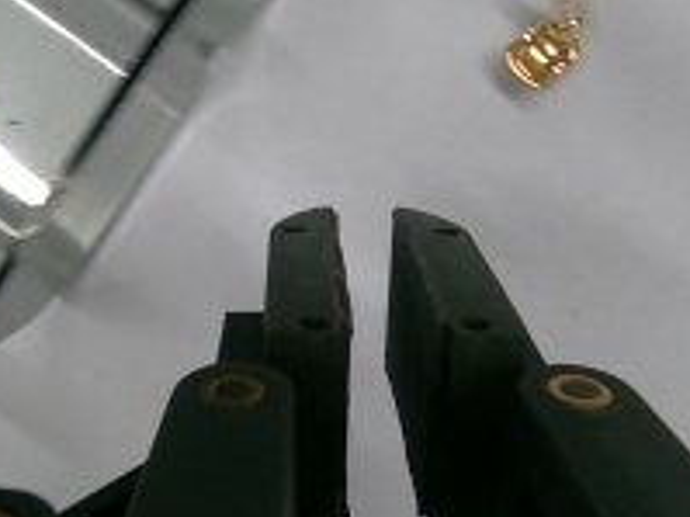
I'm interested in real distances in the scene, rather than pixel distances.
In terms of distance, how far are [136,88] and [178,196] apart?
4.7cm

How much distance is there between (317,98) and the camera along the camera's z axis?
14.0cm

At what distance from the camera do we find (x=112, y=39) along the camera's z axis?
0.448 ft

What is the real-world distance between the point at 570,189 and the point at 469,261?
2.53 inches

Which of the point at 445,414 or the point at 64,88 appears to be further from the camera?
the point at 64,88

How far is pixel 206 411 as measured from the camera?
0.06 meters

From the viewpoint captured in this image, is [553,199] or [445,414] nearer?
[445,414]

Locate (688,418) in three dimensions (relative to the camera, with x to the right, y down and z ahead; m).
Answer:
(0.066, 0.031, 0.150)

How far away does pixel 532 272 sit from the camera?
0.14 metres

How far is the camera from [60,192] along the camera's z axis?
0.328 feet

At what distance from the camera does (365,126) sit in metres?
0.14

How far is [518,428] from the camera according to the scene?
6.9cm

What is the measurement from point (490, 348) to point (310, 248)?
28 mm

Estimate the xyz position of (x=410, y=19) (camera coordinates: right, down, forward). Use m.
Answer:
(0.012, -0.044, 0.137)

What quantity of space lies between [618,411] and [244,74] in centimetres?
9.6

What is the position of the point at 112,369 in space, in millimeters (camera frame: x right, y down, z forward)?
(-46, 22, 148)

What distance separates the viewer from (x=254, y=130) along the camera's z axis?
14.1cm

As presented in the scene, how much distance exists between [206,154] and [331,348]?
3.06 inches

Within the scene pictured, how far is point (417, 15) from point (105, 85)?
59 millimetres

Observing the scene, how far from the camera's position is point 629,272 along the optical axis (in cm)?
14.6

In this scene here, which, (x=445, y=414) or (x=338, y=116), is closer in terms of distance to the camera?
(x=445, y=414)
